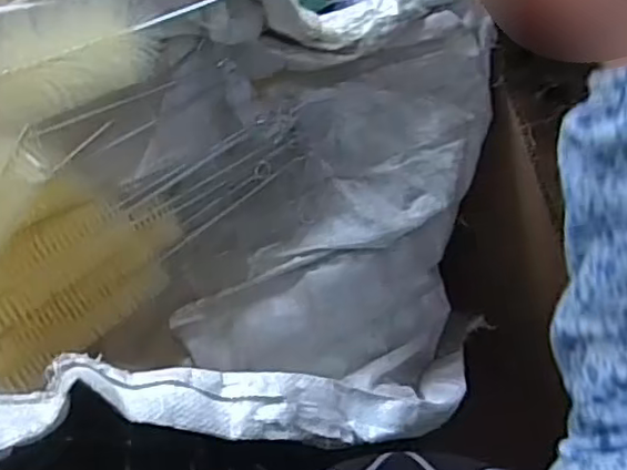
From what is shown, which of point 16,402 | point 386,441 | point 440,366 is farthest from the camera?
point 440,366

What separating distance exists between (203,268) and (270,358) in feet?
0.277

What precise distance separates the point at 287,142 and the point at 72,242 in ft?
0.530

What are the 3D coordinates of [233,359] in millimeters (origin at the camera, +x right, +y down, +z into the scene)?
(-54, 82, 451)

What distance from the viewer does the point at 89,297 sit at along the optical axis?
0.398 m

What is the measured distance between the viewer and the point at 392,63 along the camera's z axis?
46.8 cm

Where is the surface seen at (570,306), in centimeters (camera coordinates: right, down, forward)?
(11.6, 3.3, 34.9)

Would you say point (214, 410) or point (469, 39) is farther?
point (469, 39)

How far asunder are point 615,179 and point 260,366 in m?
0.234

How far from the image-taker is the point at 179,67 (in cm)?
42.3

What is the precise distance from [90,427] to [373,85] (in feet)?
0.918

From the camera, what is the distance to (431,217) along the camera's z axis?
1.581 ft

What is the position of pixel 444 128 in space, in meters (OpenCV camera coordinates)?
(0.082, -0.070, 0.476)

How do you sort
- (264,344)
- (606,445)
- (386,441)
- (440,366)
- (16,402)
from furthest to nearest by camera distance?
(440,366) > (264,344) > (386,441) > (606,445) > (16,402)

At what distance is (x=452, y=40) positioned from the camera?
472 mm

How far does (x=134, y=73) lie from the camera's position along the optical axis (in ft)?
0.749

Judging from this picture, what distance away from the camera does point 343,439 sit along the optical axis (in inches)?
15.14

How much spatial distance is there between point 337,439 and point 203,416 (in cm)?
7.7

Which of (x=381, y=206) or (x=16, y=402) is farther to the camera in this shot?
(x=381, y=206)

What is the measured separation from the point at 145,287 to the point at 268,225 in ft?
0.341

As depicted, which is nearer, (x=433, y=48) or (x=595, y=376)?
(x=595, y=376)

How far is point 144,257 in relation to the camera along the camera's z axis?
414mm

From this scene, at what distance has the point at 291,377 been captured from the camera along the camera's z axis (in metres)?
0.380
